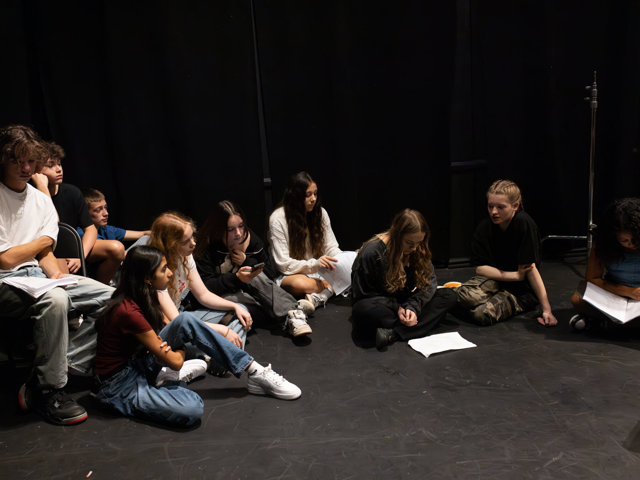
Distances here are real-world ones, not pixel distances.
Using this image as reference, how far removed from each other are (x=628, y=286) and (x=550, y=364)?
27.5 inches

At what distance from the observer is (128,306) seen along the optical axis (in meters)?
2.30

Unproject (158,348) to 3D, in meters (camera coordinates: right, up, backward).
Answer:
(-0.71, -0.47, -2.31)

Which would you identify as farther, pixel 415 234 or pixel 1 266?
pixel 415 234

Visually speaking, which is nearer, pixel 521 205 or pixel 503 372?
pixel 503 372

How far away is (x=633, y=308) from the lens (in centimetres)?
282

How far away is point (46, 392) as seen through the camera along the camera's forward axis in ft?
7.91

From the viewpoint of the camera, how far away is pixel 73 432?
2.32 meters

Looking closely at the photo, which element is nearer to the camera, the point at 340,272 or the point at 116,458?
the point at 116,458

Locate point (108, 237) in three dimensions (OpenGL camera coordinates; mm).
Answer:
(-1474, 16, -3650)

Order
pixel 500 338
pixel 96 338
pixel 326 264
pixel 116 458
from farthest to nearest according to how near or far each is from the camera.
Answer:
pixel 326 264 > pixel 500 338 > pixel 96 338 > pixel 116 458

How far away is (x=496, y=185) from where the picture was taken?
3254 millimetres

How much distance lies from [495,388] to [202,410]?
1366mm

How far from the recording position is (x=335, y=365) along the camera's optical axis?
2827 millimetres

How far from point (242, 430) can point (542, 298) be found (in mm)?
1987

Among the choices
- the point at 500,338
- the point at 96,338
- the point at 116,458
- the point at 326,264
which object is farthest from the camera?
the point at 326,264

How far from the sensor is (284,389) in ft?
8.19

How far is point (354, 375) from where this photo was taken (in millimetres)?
2717

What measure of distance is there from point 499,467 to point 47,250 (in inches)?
92.3

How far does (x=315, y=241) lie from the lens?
3.80 meters

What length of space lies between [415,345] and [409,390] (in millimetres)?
483

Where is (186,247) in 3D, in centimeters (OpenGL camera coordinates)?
(-73, -4, -288)

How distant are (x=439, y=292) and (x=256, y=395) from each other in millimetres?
1330
